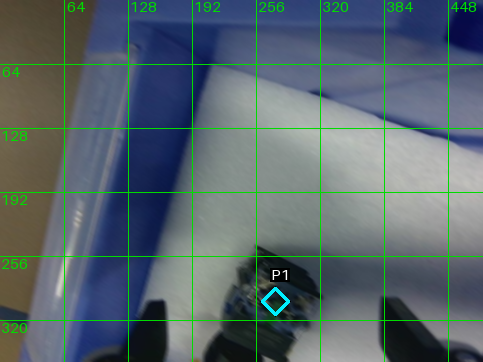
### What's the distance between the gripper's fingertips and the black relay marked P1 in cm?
0.4 centimetres

